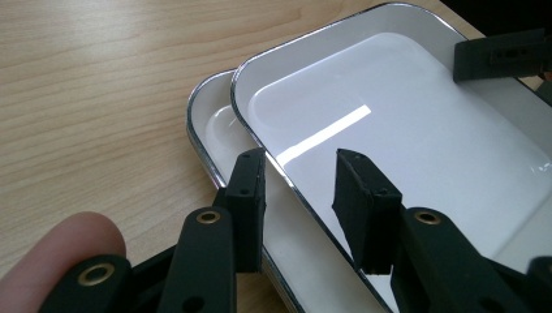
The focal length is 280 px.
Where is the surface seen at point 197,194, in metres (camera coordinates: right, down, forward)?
(-0.037, 0.018, 0.132)

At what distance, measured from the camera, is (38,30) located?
159mm

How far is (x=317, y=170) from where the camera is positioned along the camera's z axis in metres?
0.145

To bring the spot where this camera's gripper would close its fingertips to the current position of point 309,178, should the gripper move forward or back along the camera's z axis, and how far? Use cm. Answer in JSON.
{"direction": "forward", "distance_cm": 2.8}

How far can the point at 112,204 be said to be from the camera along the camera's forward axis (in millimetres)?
120

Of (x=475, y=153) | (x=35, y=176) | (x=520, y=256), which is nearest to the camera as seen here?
(x=35, y=176)

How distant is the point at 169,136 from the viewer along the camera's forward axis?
145mm

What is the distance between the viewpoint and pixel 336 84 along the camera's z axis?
0.174m

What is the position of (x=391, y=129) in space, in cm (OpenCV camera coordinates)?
(6.8, -1.6, 16.7)

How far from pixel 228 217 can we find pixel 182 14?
183 mm

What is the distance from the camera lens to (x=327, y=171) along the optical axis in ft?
0.480

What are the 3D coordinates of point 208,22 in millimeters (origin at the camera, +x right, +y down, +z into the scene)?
(-48, -95, 201)

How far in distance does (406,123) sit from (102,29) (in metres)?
0.194

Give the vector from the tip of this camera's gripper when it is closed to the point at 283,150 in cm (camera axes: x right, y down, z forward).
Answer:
(-0.6, -1.1, 3.4)

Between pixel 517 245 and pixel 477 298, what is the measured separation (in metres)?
0.138

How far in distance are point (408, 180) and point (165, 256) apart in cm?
13.4

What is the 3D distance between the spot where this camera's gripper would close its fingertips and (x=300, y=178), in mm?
27

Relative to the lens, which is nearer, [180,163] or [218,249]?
[218,249]

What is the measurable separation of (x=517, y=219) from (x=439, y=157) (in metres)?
0.051

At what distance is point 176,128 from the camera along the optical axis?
148 mm

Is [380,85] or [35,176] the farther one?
[380,85]

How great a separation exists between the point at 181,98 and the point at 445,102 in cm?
16.3

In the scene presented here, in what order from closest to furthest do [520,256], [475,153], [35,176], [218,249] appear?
[218,249], [35,176], [520,256], [475,153]

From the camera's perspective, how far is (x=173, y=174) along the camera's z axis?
0.135m

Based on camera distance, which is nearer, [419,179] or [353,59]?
[419,179]

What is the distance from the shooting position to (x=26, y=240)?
0.347 feet

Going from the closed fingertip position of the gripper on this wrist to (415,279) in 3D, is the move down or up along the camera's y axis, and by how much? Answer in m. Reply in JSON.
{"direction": "down", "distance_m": 0.020}
